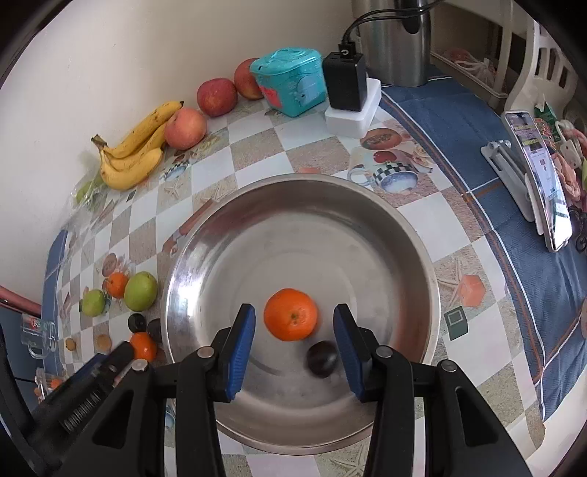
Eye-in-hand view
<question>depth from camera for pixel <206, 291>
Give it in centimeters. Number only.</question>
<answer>21.2</answer>
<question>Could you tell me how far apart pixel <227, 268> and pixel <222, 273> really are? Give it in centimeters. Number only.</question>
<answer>0.8</answer>
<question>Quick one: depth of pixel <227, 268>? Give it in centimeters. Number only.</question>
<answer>21.7</answer>
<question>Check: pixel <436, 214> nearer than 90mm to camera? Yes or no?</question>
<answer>No</answer>
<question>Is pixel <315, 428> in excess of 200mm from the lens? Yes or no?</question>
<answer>No</answer>
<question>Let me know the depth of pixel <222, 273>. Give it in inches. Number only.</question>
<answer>8.5</answer>
